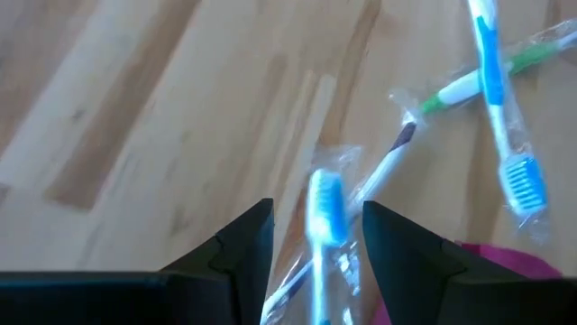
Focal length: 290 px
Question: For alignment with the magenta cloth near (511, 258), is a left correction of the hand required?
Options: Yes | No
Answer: No

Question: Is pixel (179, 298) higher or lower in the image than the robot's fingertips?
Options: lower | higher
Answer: lower

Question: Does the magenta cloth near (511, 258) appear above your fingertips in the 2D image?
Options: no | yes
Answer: no

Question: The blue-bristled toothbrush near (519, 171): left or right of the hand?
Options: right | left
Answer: right

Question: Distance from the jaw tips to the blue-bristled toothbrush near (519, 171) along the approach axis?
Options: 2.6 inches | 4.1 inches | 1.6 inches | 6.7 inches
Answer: 1.6 inches

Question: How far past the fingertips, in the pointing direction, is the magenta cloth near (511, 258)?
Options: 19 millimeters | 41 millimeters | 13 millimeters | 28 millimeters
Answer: 41 millimeters

